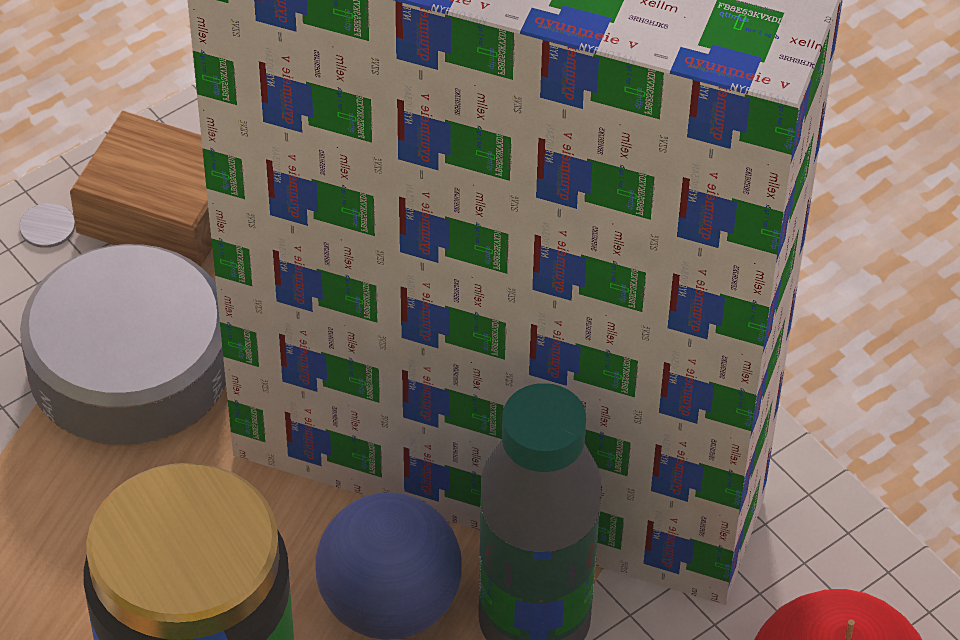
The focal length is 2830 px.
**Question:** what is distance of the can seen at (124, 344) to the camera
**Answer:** 115.0 centimeters

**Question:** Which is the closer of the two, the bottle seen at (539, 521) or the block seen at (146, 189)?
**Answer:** the bottle

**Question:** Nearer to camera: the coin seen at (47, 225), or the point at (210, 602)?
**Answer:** the point at (210, 602)

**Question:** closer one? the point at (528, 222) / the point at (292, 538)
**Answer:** the point at (528, 222)

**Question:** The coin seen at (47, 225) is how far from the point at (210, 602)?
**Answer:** 33.2 centimeters

